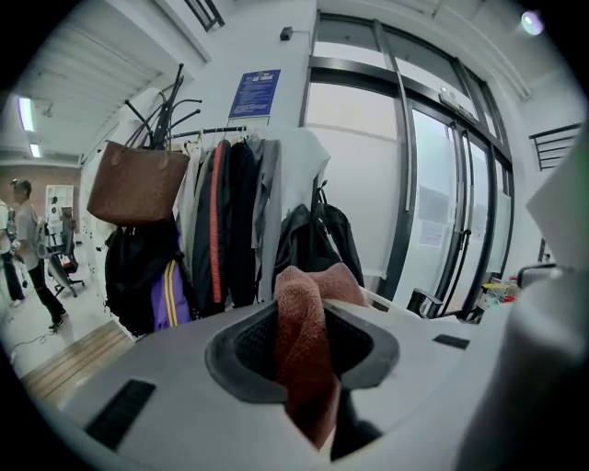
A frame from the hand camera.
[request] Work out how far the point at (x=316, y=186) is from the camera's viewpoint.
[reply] 64.6 cm
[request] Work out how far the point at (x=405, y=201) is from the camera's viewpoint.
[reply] 94.3 cm
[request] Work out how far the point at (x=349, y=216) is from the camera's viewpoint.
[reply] 109.1 cm
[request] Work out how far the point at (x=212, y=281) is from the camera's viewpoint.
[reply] 45.6 cm
